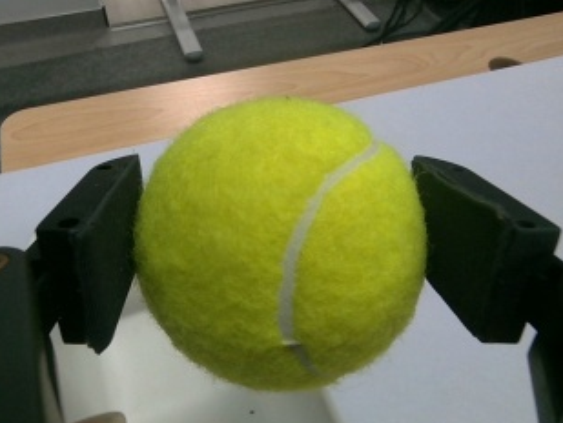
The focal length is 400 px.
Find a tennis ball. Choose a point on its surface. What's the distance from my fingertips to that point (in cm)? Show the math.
Where the fingertips would meet: pixel (266, 199), depth ≈ 10.8 cm
Tennis ball: pixel (279, 236), depth ≈ 6.0 cm
Ahead = object depth - fingertip depth = 6.0 - 10.8 = -4.8 cm
Right of the fingertips ≈ 0.0 cm
Down from the fingertips ≈ 0.8 cm
Distance = sqrt(ahead^2 + right^2 + down^2) = sqrt((-4.8)^2 + 0.0^2 + 0.8^2) = 4.9 cm
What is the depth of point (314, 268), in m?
0.061
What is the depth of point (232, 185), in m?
0.063
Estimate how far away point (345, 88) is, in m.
0.429
